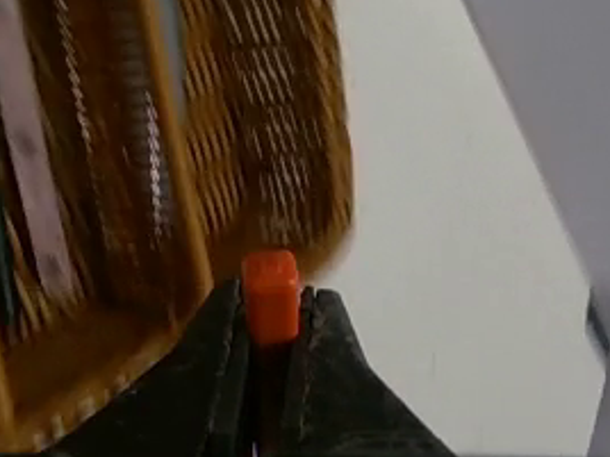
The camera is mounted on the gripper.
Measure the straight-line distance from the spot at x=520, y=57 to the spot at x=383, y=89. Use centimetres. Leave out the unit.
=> 16.2
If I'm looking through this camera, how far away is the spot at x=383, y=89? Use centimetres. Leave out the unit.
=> 53.9
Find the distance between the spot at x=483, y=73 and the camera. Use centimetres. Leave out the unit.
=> 65.3
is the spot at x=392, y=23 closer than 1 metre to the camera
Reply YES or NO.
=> YES.
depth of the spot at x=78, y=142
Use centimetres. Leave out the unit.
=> 33.1
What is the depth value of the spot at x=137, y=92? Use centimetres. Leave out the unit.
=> 30.9
